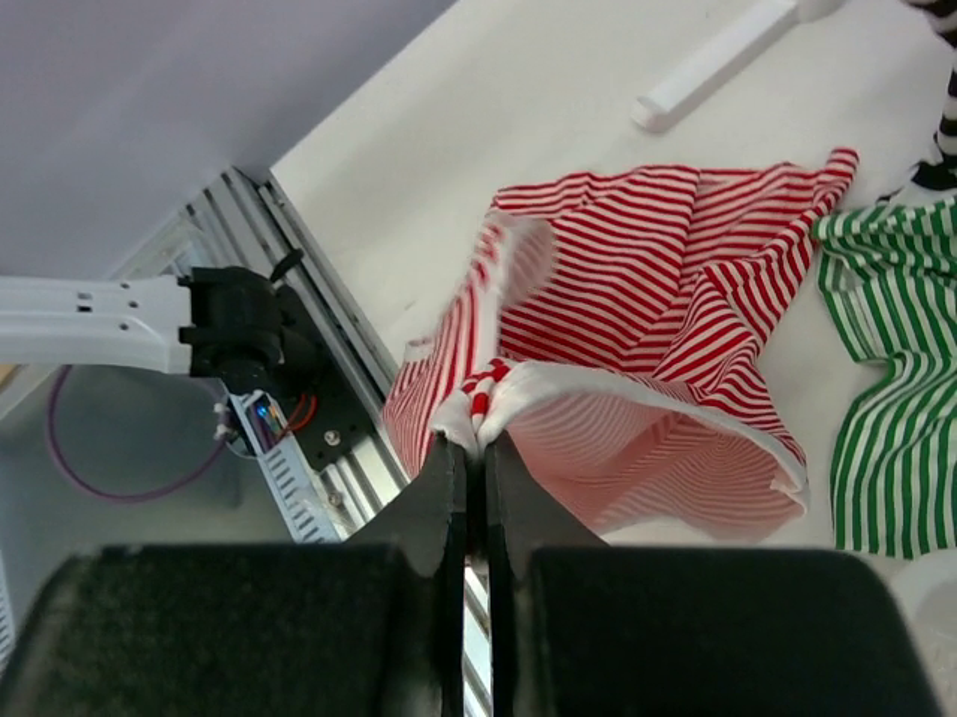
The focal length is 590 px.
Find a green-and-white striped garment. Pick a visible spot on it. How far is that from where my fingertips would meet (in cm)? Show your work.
Where the fingertips would meet: at (477, 441), depth: about 14.9 cm
Green-and-white striped garment: at (888, 265), depth: about 38.8 cm
Forward = object depth - fingertip depth = 38.8 - 14.9 = 23.9 cm
Right of the fingertips: about 27.3 cm
Down from the fingertips: about -8.6 cm
Total distance = sqrt(forward^2 + right^2 + down^2) = sqrt(23.9^2 + 27.3^2 + (-8.6)^2) = 37.3 cm
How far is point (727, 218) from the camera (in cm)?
45.7
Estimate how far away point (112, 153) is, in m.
0.62
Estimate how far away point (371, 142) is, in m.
0.64
